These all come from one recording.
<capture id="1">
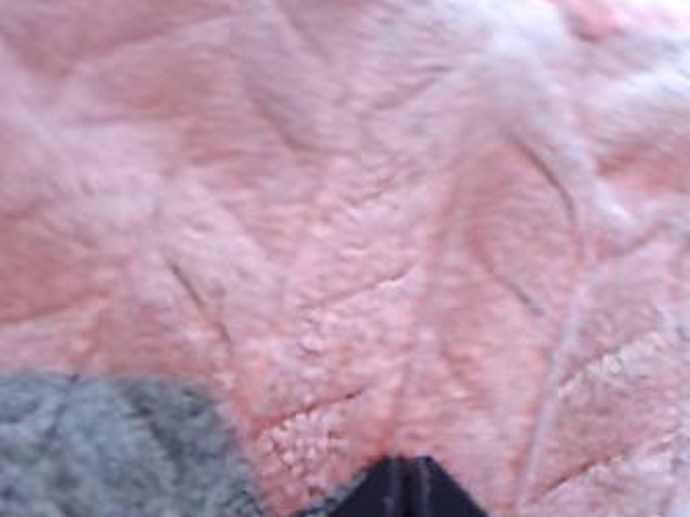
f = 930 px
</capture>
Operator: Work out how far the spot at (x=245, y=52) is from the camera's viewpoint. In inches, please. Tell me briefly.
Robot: Close to 5.9 inches.
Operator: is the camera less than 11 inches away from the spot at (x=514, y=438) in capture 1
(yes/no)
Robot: Yes.
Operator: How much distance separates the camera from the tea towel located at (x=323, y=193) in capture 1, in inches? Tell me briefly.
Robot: Approximately 5.6 inches.
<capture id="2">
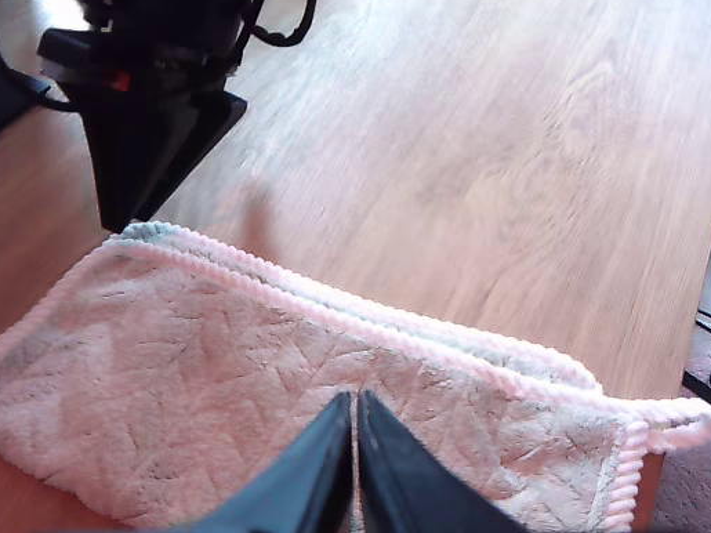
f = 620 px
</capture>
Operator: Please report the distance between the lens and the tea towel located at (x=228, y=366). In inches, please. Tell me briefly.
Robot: Around 11.3 inches.
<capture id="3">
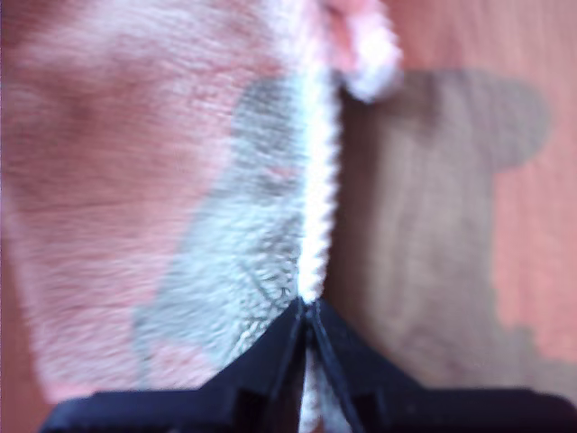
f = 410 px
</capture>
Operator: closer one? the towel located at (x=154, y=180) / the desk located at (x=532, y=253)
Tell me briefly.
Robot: The desk is closest.
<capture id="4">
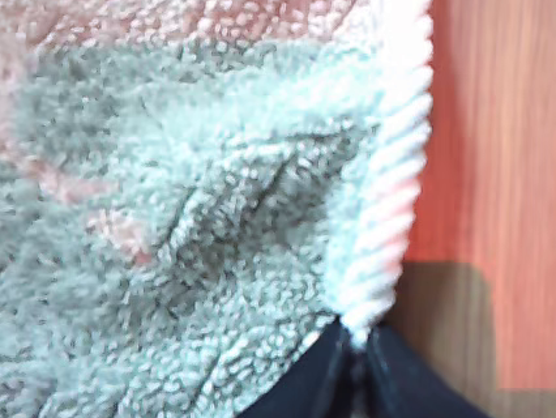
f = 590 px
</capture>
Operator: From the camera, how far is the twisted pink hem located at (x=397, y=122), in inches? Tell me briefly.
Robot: I'd estimate 5.0 inches.
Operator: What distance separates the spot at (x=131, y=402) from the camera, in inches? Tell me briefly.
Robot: The depth is 5.5 inches.
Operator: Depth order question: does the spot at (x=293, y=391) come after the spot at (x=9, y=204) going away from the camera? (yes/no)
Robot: No.
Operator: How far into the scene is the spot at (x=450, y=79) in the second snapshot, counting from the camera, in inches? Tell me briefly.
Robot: That's 17.2 inches.
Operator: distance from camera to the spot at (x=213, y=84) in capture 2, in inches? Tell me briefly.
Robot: Around 12.3 inches.
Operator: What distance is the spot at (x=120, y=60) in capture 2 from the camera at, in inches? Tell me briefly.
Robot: I'd say 10.2 inches.
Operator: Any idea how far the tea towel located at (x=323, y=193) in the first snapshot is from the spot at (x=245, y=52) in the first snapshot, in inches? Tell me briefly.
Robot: The distance is about 1.1 inches.
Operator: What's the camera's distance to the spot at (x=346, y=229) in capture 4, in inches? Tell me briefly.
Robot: 5.1 inches or so.
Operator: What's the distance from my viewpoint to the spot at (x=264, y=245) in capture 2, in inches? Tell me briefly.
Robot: 13.7 inches.
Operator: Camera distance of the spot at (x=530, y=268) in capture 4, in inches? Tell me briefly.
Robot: I'd estimate 4.9 inches.
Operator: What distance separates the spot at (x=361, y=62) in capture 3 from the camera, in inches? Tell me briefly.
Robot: The depth is 4.8 inches.
